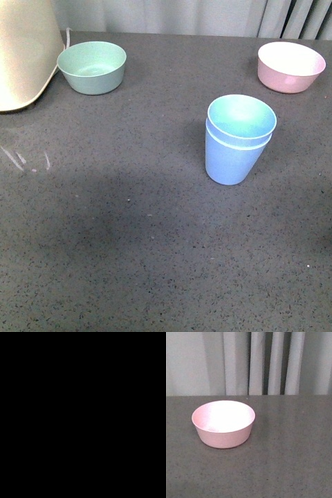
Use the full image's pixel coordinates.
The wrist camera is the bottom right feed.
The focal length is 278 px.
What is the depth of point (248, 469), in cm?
46.4
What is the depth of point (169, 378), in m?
0.692
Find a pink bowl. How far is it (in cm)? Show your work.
Position in the image: (224, 423)
Edges: (194, 424), (252, 424)
Size in the image = 252 - 194 = 58 px
True size ≈ 11.3 cm
Distance = focal length × true size / size in the image = 278 × 11.3 / 58 = 54.2 cm
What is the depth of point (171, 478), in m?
0.448
